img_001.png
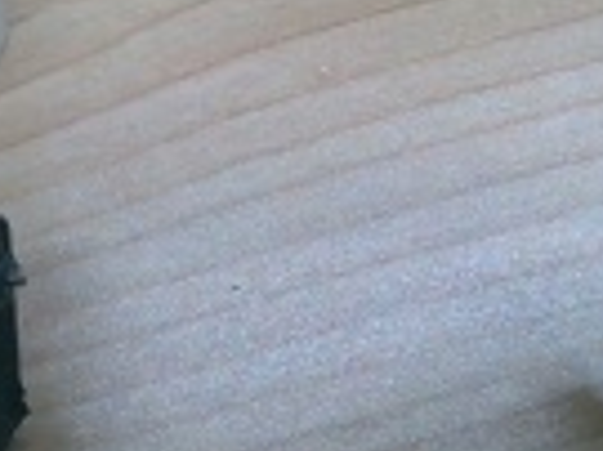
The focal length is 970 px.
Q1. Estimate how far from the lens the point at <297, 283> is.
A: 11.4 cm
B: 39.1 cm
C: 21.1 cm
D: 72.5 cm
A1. A

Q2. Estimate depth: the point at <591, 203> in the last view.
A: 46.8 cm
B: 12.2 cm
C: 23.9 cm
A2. B

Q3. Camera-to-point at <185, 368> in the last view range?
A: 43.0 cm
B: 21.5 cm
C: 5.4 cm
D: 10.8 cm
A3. D

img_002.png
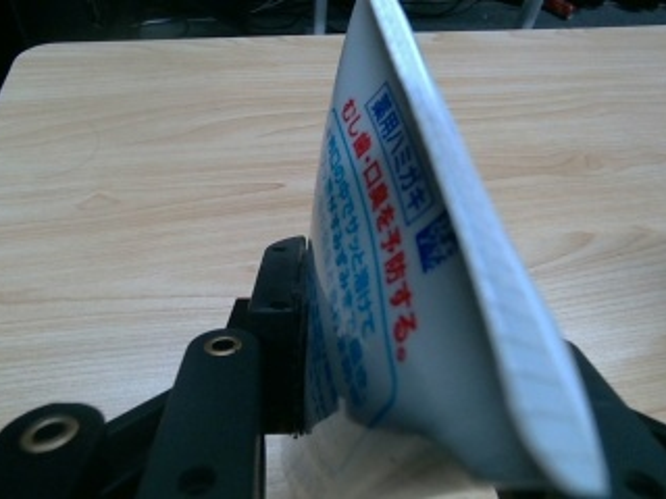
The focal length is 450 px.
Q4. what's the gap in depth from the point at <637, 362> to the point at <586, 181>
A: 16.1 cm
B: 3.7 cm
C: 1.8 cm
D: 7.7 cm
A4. D

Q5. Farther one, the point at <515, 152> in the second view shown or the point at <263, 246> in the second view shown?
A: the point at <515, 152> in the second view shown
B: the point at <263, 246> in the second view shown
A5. A

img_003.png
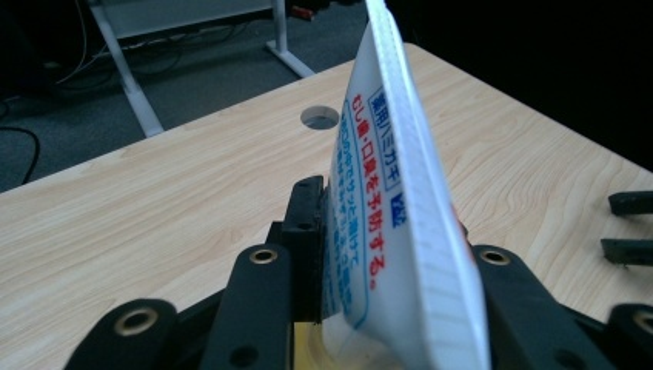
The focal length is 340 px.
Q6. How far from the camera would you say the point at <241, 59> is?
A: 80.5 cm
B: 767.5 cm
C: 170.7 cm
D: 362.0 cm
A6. C

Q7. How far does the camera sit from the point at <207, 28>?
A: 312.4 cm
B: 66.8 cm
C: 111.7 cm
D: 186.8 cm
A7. D

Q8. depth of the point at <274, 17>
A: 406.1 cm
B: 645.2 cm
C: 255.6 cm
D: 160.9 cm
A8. D

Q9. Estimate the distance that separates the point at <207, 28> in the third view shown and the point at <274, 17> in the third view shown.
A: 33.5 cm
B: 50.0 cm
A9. B

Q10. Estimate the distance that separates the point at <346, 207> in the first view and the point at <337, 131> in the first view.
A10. 1.1 cm

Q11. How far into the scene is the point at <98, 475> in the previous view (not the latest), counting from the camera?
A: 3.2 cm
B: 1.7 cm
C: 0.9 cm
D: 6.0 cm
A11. D

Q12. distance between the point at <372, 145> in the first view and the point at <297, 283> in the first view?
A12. 2.2 cm

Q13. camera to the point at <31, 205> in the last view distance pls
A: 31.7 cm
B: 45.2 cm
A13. A

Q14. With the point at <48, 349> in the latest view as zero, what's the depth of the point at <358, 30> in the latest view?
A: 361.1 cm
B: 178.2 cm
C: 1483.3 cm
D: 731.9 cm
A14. B

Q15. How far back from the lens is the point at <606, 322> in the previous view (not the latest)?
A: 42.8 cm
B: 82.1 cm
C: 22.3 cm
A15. C

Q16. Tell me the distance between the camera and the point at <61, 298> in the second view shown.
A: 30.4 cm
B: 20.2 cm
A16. B

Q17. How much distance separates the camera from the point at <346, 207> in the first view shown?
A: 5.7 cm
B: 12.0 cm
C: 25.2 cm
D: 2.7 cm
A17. B

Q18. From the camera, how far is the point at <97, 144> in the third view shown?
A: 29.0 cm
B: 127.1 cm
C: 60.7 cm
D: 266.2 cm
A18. B

